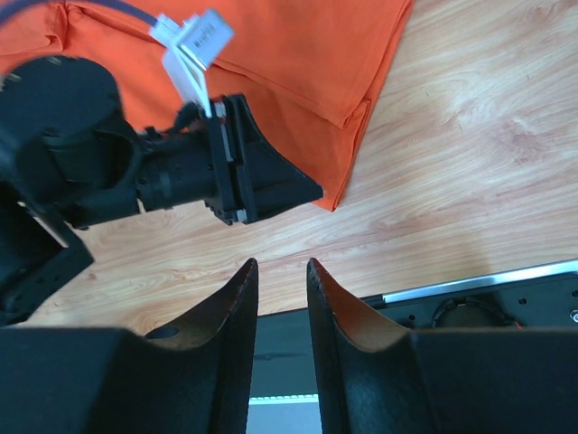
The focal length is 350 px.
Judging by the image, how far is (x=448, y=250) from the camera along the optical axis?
0.339 meters

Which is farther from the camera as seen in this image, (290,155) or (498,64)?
(290,155)

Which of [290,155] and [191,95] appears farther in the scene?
[290,155]

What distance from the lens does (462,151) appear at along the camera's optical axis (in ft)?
1.013

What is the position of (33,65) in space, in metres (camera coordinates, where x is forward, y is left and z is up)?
(0.176, 0.128, 0.076)

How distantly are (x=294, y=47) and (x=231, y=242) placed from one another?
9.11 inches

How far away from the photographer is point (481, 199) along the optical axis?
314 millimetres

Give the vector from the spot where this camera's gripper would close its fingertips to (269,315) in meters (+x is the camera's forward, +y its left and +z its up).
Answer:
(0.296, 0.019, -0.106)

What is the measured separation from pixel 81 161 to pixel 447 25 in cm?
29.2

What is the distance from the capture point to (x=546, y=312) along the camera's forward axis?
1.038 feet

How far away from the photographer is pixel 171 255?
478mm

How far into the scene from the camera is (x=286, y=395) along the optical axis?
0.466 metres

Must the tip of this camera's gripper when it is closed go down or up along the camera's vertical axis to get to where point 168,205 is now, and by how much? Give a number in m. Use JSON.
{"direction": "up", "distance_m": 0.028}

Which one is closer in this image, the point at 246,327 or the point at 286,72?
the point at 246,327

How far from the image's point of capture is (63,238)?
8.53 inches

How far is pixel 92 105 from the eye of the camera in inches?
6.95

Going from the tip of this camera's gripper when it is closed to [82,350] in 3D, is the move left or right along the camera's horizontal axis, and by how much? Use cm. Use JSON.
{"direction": "left", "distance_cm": 1.8}

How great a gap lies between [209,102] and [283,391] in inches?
15.25

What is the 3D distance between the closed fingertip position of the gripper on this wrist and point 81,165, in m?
0.126

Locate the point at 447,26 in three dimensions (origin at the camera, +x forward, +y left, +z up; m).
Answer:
(0.286, -0.134, 0.156)

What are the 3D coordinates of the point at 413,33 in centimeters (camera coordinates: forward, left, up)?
(29.7, -11.0, 15.5)

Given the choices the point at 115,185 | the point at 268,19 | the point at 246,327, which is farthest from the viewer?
the point at 268,19

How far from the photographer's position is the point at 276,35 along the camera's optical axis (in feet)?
1.111

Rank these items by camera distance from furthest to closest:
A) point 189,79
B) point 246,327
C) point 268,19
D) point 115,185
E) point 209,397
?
point 268,19, point 189,79, point 115,185, point 246,327, point 209,397

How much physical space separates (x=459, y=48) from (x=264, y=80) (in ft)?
0.586

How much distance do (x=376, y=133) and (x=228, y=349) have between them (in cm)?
30.2

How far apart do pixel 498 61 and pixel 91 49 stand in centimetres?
43.8
